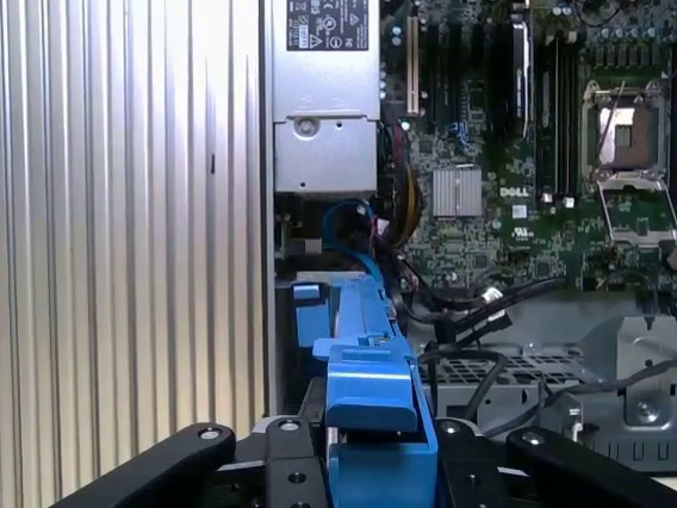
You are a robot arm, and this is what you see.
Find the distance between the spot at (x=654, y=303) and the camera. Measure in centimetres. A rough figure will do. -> around 45 centimetres
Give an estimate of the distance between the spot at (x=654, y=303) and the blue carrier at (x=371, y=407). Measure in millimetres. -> around 446 millimetres
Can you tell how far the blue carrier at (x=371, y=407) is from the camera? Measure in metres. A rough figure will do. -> around 0.11 metres
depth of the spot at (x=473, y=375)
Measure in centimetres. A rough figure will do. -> around 39 centimetres
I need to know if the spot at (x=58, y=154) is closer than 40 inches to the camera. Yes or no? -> yes
